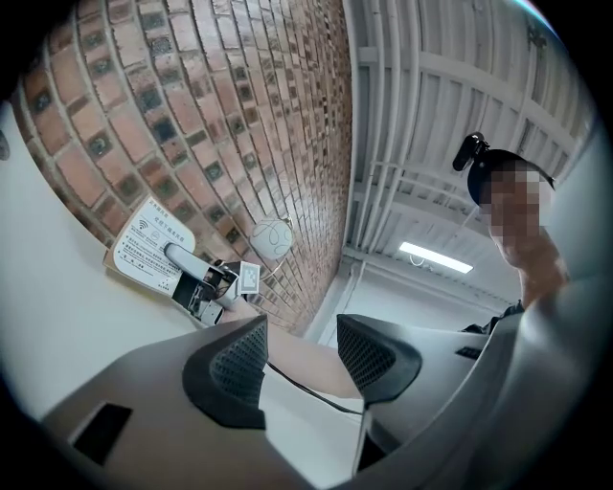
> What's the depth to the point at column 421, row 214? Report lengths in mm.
~1696 mm
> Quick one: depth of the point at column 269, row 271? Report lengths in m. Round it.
~0.71 m
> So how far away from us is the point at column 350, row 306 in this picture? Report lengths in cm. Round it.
~275 cm
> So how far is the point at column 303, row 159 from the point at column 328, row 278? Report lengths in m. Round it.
~2.14 m
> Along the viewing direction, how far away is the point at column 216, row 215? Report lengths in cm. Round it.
~37 cm
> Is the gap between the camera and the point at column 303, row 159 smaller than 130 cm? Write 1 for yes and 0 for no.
1
